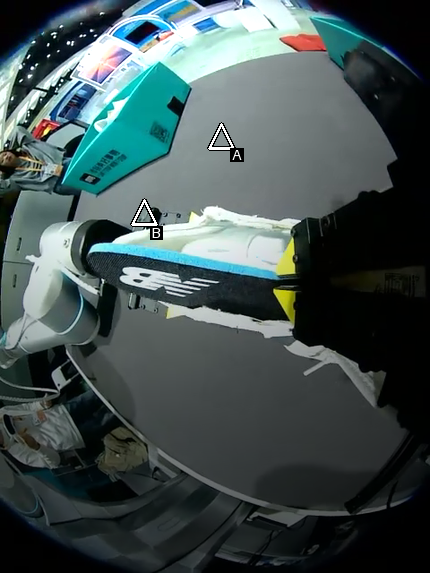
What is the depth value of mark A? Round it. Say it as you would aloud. Twenty-five centimetres
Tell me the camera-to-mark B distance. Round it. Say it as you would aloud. Twenty-three centimetres
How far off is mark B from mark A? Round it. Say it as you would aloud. Nineteen centimetres
